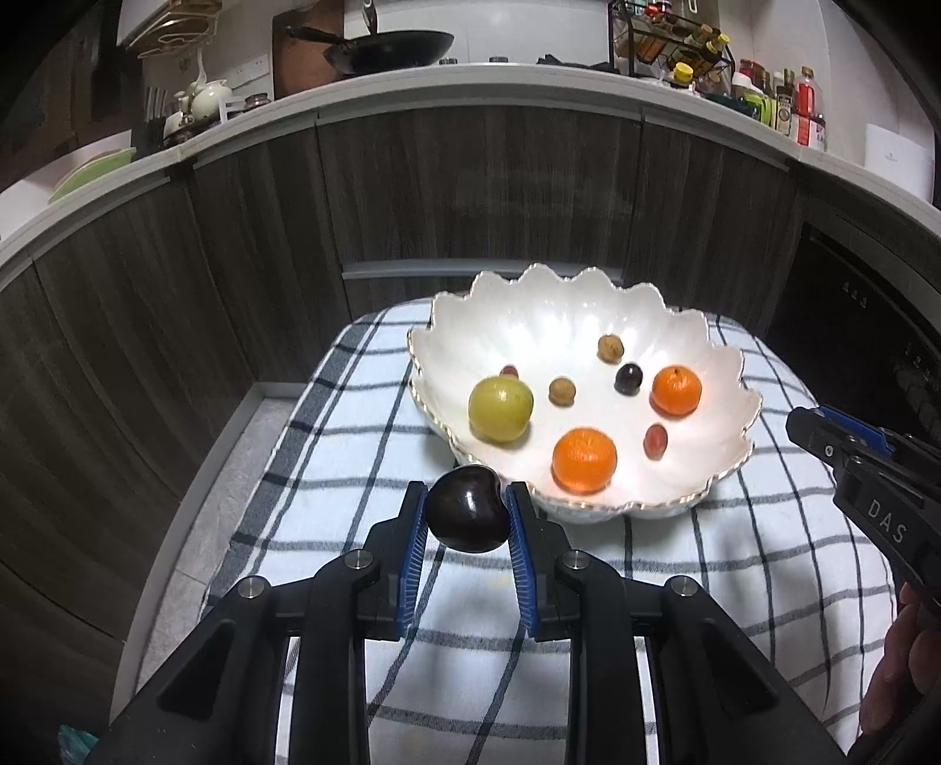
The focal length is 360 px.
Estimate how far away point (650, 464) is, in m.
0.250
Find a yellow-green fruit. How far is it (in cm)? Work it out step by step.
Position in the image: (501, 402)
Edge pixels: (490, 440), (508, 376)
Size in the image = √((508 - 490)² + (440 - 376)²) = 66 px
Physical size ≈ 4.7 cm
Depth = focal length × physical size / size in the image = 360 × 4.7 / 66 = 25.6 cm
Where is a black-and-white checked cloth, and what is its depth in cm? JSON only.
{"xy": [469, 691], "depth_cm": 14.9}
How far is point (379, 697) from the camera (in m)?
0.145
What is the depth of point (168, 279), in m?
0.567
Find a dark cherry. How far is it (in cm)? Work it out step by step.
Position in the image: (465, 511)
Edge pixels: (455, 468), (476, 552)
Size in the image = √((476 - 455)² + (552 - 468)²) = 87 px
Physical size ≈ 2.8 cm
Depth = focal length × physical size / size in the image = 360 × 2.8 / 87 = 11.6 cm
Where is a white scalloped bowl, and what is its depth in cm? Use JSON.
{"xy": [544, 322], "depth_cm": 36.5}
